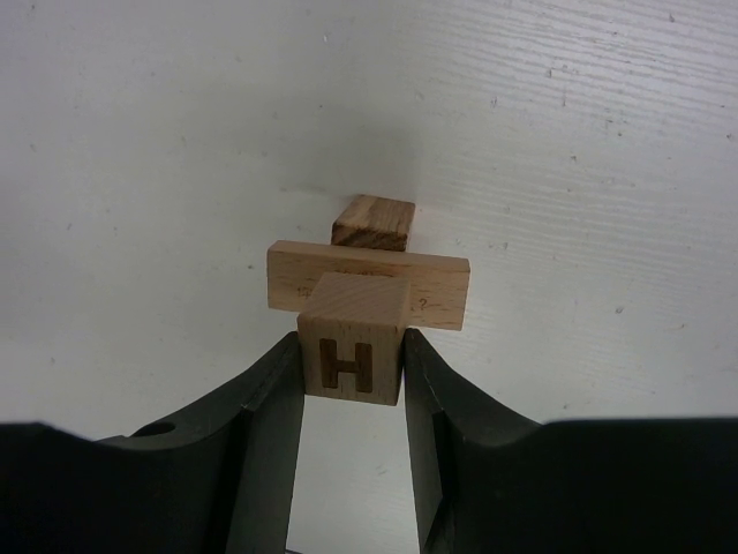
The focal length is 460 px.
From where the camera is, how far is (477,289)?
0.238 m

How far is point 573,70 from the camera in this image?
0.196m

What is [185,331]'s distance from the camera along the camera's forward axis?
27.5cm

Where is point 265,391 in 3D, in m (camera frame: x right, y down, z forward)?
(-0.021, 0.023, 0.093)

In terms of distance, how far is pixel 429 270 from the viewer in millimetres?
162

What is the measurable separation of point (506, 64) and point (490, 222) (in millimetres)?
71

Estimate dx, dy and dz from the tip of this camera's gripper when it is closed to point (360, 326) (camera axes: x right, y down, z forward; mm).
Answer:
(2, -6, -20)

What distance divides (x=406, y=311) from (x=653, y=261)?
0.482ft

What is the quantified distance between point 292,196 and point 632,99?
0.163 metres

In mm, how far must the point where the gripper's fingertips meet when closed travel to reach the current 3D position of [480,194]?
110

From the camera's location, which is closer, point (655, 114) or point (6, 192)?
point (655, 114)

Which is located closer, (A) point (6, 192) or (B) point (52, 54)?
(B) point (52, 54)

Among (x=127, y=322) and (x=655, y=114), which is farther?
(x=127, y=322)

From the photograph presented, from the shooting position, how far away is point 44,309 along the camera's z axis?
284 mm

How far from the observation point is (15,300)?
0.285 metres

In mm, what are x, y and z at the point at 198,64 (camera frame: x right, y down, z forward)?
(-83, -104, 217)

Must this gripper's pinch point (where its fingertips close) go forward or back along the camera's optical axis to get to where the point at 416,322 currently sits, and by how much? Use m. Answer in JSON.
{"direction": "forward", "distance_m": 0.021}

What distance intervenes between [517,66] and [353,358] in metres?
0.151

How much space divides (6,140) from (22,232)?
53 millimetres

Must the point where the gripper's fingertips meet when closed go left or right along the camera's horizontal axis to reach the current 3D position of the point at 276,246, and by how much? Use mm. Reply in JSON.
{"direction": "left", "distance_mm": 30}

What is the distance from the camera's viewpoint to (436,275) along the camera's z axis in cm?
16.3

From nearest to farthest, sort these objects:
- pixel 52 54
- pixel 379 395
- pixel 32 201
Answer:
1. pixel 379 395
2. pixel 52 54
3. pixel 32 201

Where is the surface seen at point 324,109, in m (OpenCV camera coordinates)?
(-0.022, -0.081, 0.216)

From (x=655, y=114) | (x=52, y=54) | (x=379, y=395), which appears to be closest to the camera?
(x=379, y=395)

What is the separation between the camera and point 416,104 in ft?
0.689

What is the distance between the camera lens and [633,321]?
0.233 metres

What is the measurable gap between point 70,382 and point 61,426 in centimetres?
4.3
